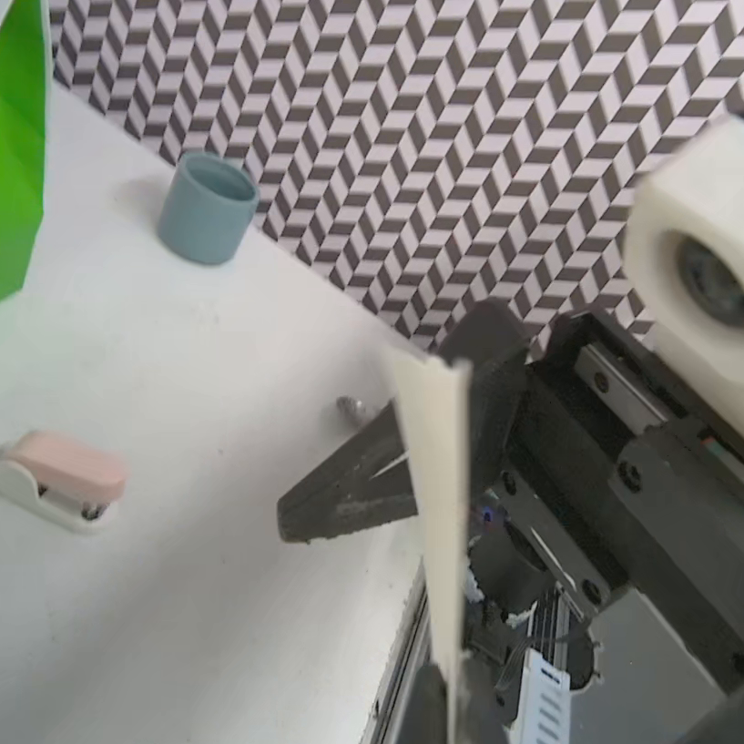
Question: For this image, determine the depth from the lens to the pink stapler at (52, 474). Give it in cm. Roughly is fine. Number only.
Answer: 34

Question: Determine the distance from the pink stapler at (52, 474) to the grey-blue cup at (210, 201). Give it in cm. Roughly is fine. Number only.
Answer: 27

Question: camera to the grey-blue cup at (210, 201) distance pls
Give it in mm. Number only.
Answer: 542

